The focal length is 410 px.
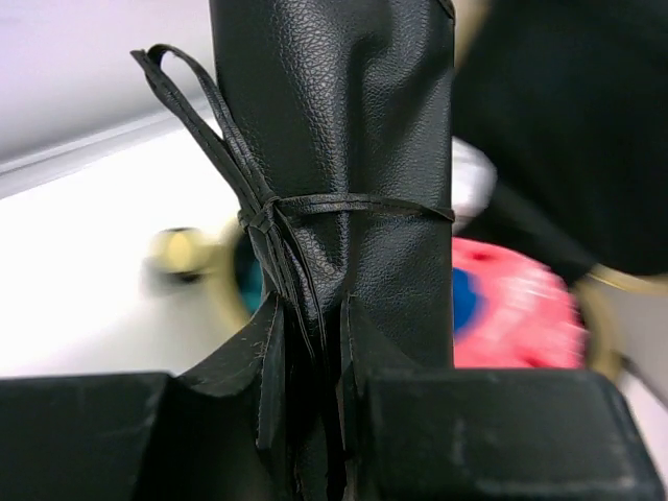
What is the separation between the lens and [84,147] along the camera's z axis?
0.501 meters

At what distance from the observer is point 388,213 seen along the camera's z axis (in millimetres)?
147

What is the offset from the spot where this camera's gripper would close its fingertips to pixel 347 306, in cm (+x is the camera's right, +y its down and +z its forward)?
(1.0, -0.1, -2.3)

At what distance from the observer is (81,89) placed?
477 millimetres

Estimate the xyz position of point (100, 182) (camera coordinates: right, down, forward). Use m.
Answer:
(-0.282, -0.082, 0.482)

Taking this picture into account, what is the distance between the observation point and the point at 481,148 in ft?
1.908

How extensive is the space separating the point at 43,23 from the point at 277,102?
16.28 inches

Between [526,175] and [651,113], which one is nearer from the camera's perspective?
[651,113]

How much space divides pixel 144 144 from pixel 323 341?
19.52 inches

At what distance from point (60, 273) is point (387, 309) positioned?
41.3 cm

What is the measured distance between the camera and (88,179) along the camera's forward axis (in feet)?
1.567

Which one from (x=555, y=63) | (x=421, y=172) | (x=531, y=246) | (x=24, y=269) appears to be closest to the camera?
(x=421, y=172)

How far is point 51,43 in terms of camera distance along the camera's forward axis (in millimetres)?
417

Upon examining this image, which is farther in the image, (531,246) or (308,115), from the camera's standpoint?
(531,246)

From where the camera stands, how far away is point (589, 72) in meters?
0.464

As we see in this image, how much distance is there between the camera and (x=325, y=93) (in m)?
0.138

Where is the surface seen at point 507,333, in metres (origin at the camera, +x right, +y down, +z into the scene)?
(0.179, 0.087, 0.429)

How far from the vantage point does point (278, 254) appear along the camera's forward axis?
132mm

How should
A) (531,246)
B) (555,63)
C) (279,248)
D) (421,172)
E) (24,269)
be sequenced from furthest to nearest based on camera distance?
1. (531,246)
2. (555,63)
3. (24,269)
4. (421,172)
5. (279,248)

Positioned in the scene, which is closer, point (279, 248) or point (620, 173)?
point (279, 248)

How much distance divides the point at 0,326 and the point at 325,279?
404 millimetres

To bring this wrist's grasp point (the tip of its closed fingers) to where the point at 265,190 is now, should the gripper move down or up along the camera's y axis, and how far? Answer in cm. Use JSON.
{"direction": "up", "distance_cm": 3.8}

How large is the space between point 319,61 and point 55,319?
402 millimetres

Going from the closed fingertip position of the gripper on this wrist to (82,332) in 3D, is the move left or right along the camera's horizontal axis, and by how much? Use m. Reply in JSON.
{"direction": "left", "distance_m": 0.248}

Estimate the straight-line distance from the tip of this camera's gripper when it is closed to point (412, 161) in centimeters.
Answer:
6.3

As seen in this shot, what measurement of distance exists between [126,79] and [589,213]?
0.616 meters

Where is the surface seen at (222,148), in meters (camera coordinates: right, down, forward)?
(-0.038, -0.034, 0.134)
